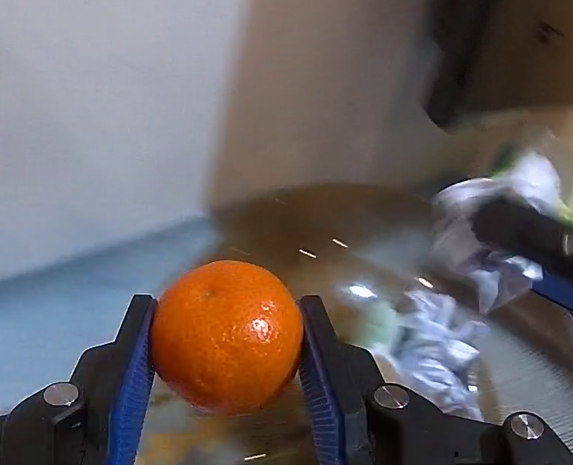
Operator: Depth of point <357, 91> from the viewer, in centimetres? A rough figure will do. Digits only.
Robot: 37
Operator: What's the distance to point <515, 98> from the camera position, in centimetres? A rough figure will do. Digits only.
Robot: 33
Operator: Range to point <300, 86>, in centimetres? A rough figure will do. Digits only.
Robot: 33
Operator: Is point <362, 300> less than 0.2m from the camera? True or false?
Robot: false
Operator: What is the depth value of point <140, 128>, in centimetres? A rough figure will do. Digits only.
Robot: 27
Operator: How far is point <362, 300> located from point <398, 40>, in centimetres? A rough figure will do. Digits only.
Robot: 22
